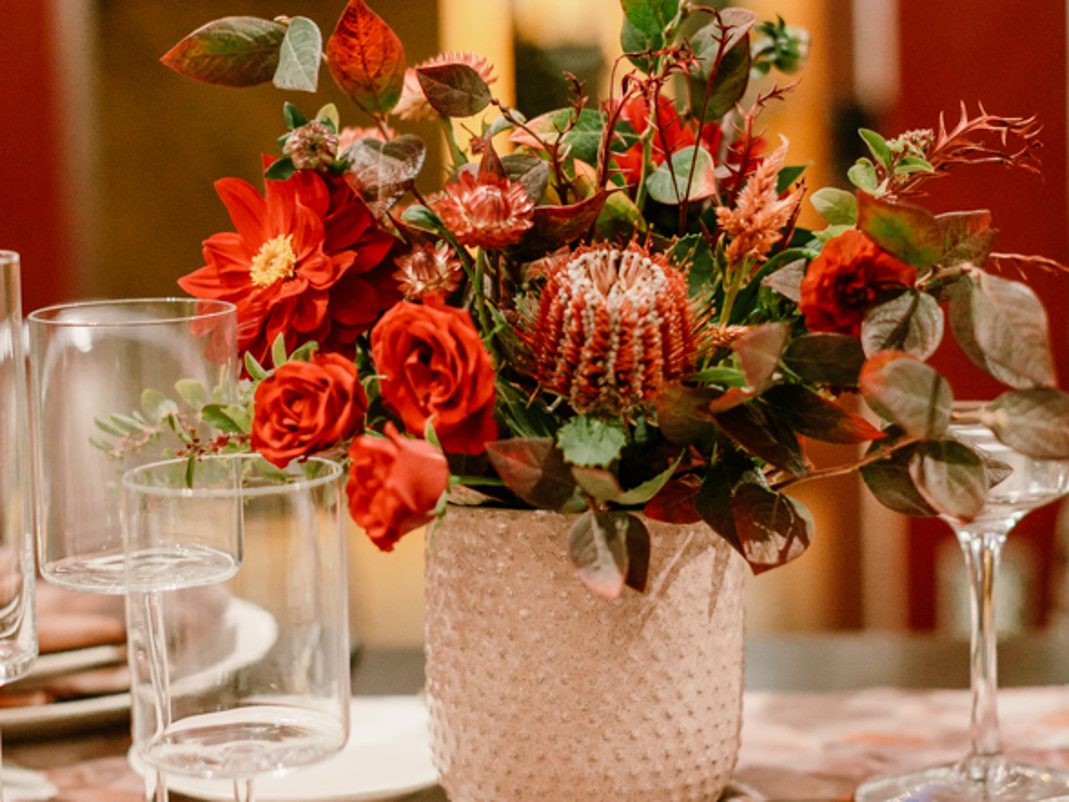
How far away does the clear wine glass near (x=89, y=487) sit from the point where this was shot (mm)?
1173 millimetres

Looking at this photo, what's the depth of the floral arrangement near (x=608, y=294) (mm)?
1096 millimetres

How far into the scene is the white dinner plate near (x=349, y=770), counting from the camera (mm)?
1263 millimetres

